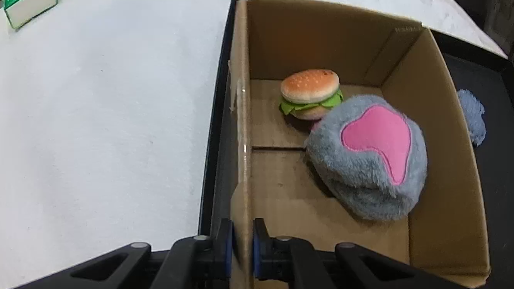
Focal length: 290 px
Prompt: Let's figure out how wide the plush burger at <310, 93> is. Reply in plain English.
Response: Probably around 4.5 centimetres.

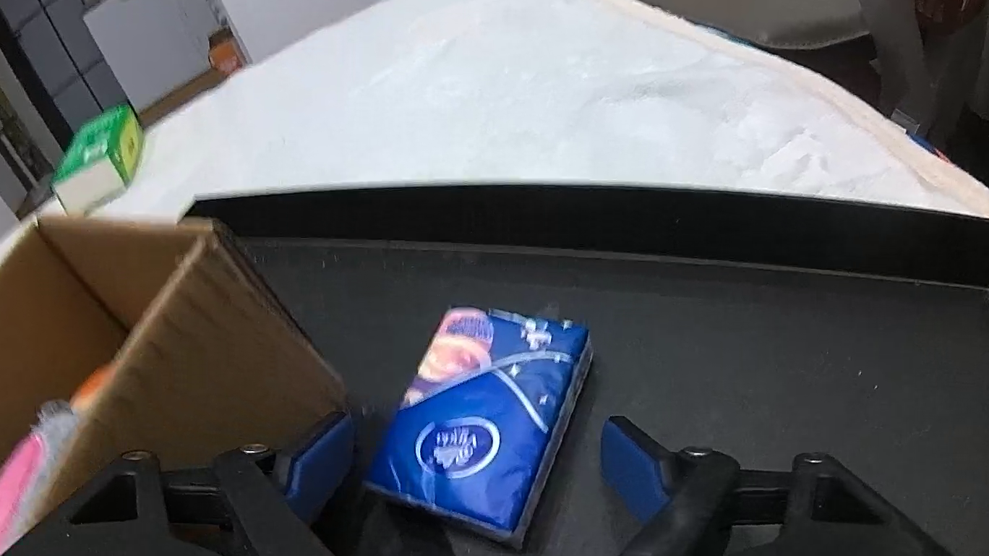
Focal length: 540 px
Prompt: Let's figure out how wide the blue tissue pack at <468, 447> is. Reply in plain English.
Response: Probably around 4.7 centimetres.

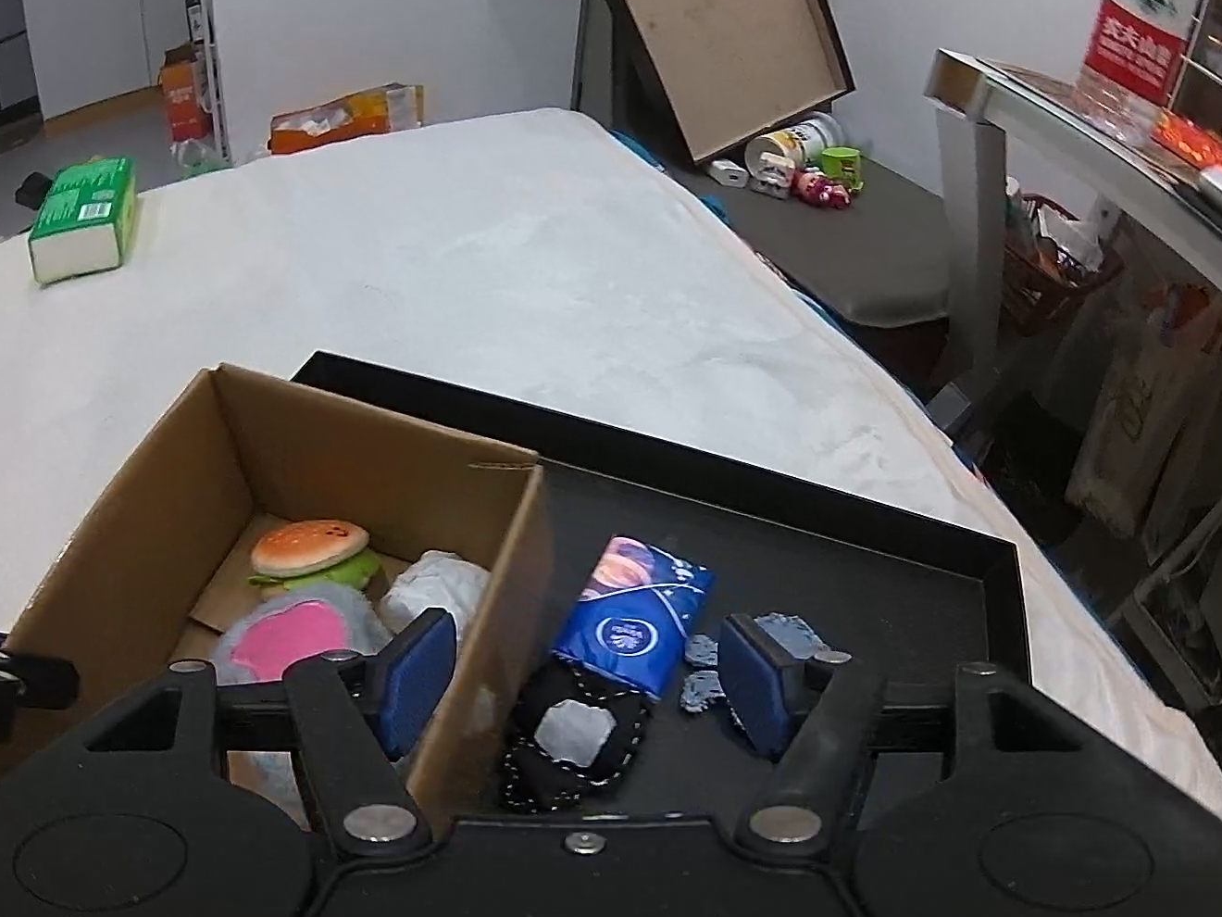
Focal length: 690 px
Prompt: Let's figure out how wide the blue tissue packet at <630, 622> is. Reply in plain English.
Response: Probably around 4.5 centimetres.

